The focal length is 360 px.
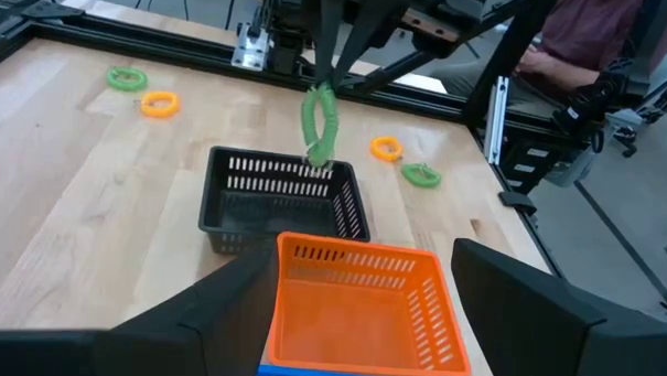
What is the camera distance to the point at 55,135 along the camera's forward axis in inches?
15.46

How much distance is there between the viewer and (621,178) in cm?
251.4

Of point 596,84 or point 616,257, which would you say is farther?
point 616,257

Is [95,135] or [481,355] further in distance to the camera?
[95,135]

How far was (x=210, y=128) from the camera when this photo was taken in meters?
0.474

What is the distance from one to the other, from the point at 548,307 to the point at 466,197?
47.6cm

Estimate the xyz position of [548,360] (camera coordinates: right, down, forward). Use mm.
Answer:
(40, 32, 66)

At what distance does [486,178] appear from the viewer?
0.570m

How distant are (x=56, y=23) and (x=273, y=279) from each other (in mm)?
640

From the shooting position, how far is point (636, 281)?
5.809 ft

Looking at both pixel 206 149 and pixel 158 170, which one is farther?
pixel 206 149

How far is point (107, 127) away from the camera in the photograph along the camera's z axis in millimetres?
423

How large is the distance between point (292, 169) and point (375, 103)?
0.953 feet

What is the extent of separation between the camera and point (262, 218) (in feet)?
1.273

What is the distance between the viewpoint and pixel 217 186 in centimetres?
37.2

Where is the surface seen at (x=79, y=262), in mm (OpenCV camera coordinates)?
(-218, 64, 300)

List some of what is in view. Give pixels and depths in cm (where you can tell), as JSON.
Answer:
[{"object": "black basket", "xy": [282, 196], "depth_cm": 41.7}, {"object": "green spring keychain", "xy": [320, 121]}]

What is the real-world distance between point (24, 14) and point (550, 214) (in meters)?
2.261
